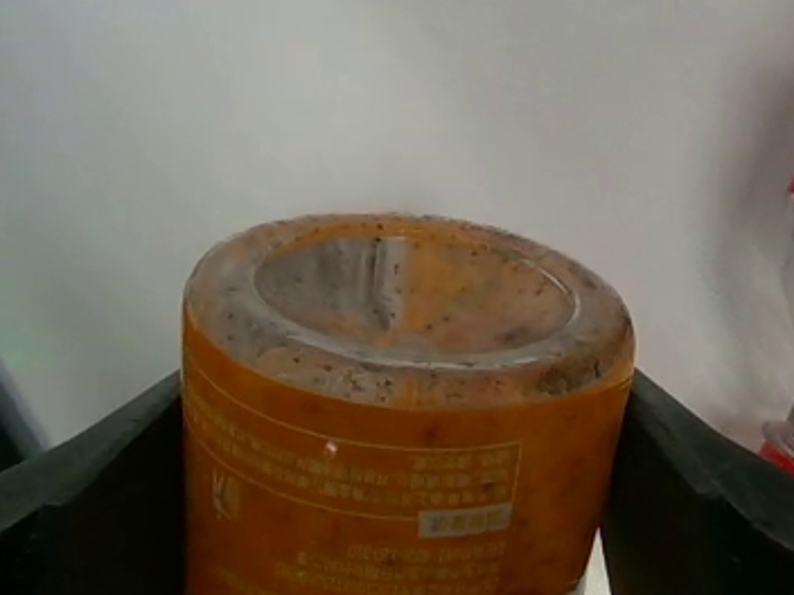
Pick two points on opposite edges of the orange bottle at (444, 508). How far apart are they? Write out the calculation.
Actual size ≈ 5.1 cm
Endpoints: (190, 508), (601, 508)
Size in pixels = 601 − 190 = 411 px
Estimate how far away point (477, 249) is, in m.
0.138
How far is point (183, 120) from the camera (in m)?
0.241
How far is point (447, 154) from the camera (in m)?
0.219
